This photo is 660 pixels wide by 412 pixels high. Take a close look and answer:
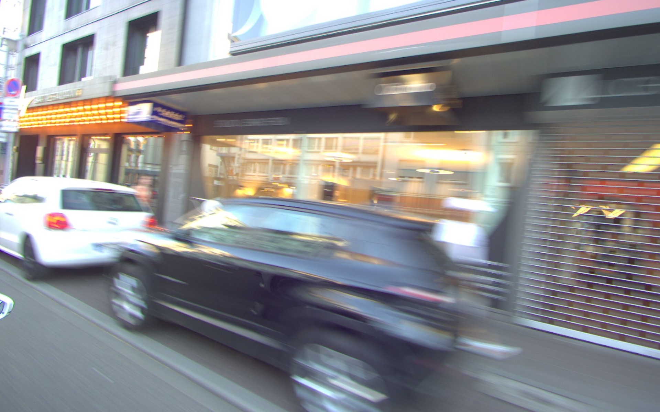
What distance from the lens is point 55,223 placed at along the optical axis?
4665 mm

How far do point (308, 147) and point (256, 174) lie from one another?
188 inches

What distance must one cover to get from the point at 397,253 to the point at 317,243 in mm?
629

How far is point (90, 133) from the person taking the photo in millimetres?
12685

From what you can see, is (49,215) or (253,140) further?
(253,140)

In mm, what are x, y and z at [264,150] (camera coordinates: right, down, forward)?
(-2226, -2048, 11186)

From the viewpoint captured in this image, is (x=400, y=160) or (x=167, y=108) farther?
(x=400, y=160)

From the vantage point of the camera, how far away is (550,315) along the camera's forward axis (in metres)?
5.95

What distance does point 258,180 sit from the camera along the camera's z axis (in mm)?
12018

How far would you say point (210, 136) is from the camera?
926cm

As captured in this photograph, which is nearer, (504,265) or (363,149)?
(504,265)

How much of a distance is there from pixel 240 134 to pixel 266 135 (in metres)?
0.82

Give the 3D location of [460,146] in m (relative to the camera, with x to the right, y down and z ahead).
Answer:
(2.77, -1.42, 7.29)

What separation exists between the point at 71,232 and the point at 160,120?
4441 mm

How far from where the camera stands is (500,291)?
17.4 ft

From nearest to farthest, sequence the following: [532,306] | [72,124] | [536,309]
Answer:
[532,306] → [536,309] → [72,124]

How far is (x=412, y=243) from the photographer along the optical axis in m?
2.32

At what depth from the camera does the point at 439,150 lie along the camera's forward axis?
314 inches

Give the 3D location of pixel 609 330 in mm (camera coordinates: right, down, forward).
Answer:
(4518, 1796, 5511)

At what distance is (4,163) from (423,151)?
2342cm

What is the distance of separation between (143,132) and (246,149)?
318 cm

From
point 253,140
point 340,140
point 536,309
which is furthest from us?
point 253,140

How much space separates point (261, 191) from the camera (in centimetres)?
1228
